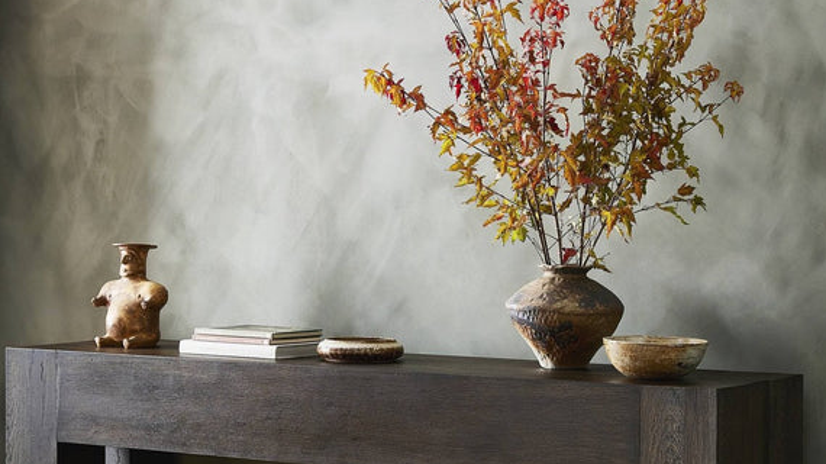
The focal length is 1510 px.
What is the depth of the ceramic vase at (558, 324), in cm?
306.6
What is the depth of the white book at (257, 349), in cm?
343.2
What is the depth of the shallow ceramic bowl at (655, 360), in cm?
292.4
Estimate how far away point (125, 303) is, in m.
3.648
